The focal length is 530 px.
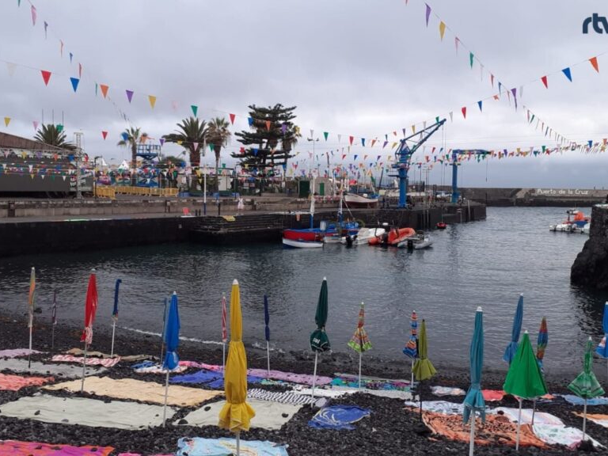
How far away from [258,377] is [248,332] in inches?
294

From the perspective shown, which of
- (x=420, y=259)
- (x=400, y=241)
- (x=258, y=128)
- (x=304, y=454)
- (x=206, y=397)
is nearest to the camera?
(x=304, y=454)

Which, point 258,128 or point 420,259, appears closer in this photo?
point 420,259

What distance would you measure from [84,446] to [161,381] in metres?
4.89

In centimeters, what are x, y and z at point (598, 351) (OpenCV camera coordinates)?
(690, 290, 1277)

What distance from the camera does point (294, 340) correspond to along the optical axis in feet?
67.1

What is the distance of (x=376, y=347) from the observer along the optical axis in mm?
19797

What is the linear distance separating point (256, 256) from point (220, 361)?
28555 mm

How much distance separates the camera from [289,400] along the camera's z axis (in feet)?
36.8

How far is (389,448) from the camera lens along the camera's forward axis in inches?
342

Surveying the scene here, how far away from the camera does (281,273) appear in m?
36.2

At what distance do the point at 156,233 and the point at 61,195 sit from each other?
1543 cm

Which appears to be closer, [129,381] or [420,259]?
[129,381]

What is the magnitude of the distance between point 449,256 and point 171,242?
25.6 meters

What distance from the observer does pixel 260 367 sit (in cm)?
1563

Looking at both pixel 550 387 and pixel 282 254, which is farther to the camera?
pixel 282 254

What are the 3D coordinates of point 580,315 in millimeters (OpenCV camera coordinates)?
(13300, 4214, 26109)

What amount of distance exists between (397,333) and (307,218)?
3885 cm

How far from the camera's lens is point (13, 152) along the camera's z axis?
51.3 meters

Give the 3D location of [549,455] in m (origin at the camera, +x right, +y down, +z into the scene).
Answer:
(4.01, 3.73, 8.87)

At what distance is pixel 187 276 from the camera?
110 feet

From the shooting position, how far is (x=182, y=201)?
58653 millimetres

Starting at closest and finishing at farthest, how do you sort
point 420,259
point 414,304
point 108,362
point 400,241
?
1. point 108,362
2. point 414,304
3. point 420,259
4. point 400,241
